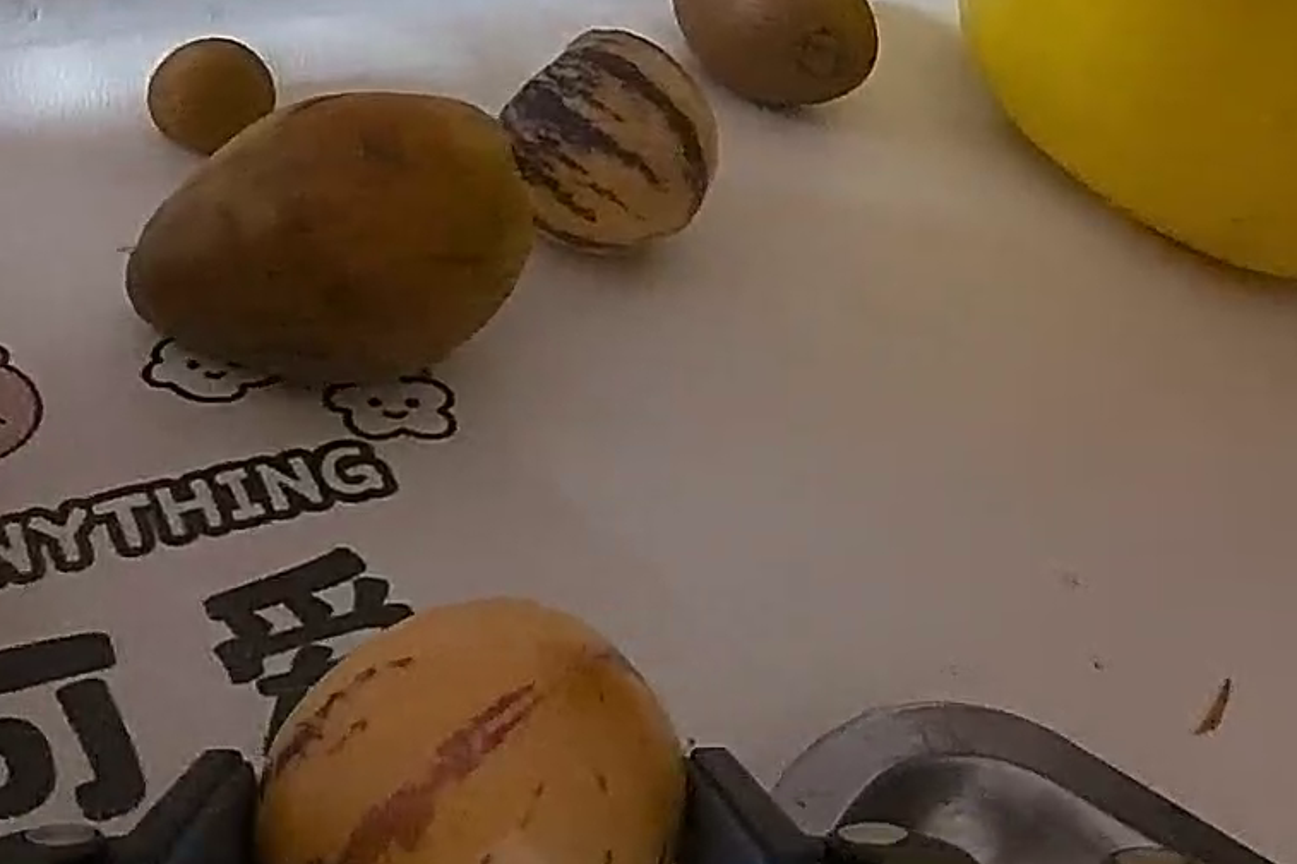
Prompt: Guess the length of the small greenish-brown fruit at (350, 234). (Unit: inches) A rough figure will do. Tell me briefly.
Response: around 3 inches

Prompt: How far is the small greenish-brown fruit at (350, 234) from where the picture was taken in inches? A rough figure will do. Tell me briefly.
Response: About 8 inches.

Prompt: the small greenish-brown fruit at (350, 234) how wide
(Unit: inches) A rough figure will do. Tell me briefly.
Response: About 2 inches across.

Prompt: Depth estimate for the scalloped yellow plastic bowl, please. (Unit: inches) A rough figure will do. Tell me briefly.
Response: About 11 inches from the camera.

